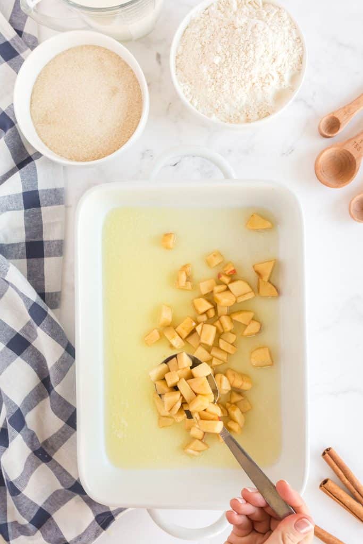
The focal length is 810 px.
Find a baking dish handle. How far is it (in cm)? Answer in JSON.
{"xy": [194, 153], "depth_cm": 84.2}
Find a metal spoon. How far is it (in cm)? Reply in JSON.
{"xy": [245, 458], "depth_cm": 75.5}
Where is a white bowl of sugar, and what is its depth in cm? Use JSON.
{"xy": [81, 98], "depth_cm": 87.1}
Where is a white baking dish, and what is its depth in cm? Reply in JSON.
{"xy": [92, 347], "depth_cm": 86.5}
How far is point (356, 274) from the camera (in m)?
0.898
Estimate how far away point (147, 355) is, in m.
0.873
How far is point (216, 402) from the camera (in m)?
0.853
